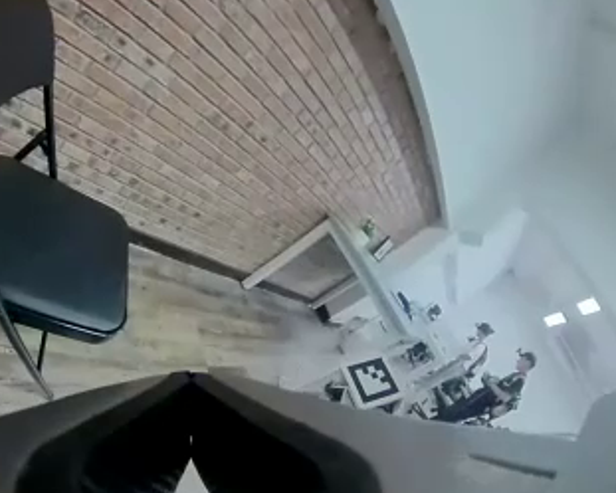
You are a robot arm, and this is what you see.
Query: Between the surface at (375,127) and the surface at (294,272), which is further from where the shot was taken?
Result: the surface at (294,272)
Query: What's the distance from my viewpoint to the surface at (250,125)? Roughly is fine. Spell it out.
Result: four feet
Query: Camera distance of the surface at (444,133)? Roughly is fine. Spell it out.
Result: five feet
Query: How far is the surface at (181,179) away from the surface at (294,272)? Roughly is fine. Spell it out.
Result: four feet
Query: distance from camera to the surface at (181,179)? Roughly is fine. Spell it out.
Result: four feet
Query: At what distance from the camera does the surface at (383,123) appear? Roughly is fine. Spell it out.
Result: five feet
